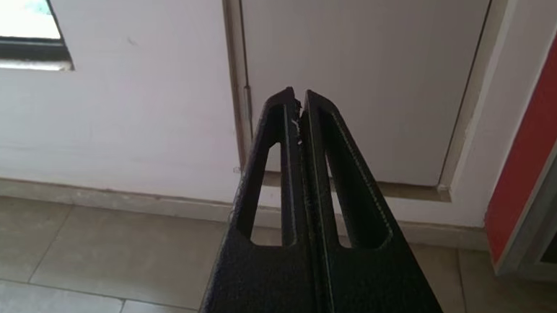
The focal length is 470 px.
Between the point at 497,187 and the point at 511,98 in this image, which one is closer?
the point at 511,98

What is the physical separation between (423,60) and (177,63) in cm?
54.2

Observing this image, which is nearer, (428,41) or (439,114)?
(428,41)

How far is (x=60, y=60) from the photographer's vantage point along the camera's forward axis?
113.3 centimetres

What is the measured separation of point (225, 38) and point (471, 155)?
0.635 metres

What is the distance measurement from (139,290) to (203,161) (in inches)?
15.39

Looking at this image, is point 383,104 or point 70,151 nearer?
point 383,104

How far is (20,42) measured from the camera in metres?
1.161

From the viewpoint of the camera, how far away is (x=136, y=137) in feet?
4.129

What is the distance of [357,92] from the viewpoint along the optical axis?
42.76 inches

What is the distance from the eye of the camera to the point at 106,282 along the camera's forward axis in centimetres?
131.3

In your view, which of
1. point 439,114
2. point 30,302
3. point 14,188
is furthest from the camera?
point 14,188

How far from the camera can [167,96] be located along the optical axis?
114.0 cm

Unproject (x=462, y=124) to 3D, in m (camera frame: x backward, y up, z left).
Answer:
(-1.107, 0.077, -0.426)

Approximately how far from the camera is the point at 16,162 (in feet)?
4.664

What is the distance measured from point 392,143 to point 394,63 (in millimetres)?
240

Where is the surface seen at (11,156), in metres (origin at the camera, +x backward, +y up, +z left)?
(-1.408, 0.000, 0.818)

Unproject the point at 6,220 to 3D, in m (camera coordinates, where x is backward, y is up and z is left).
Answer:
(-1.475, -0.203, 0.869)

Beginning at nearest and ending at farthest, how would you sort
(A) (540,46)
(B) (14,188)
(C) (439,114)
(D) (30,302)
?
(A) (540,46) < (C) (439,114) < (D) (30,302) < (B) (14,188)

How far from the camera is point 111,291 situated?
1.292 meters

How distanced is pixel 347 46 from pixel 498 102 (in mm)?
340

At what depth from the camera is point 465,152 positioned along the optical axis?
1.134 m

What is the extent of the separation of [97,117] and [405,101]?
789 mm
